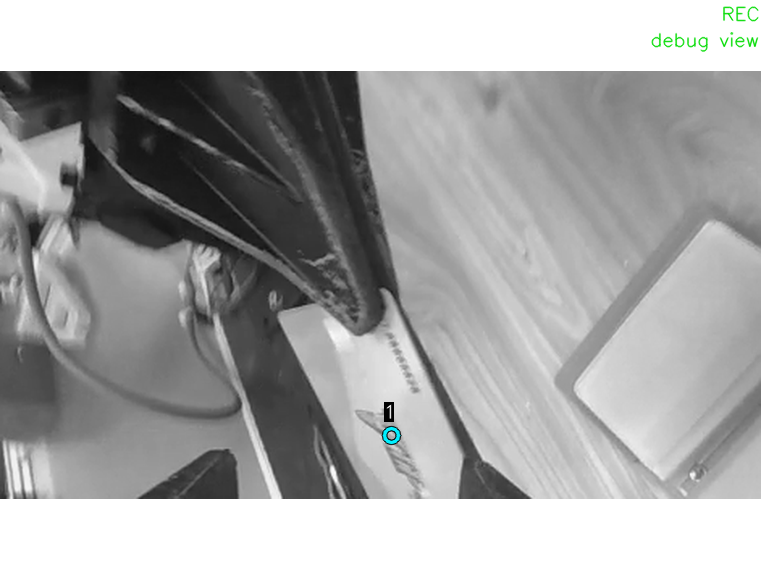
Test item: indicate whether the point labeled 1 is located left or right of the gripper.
right
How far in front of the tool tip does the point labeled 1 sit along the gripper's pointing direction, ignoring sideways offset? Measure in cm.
3.5
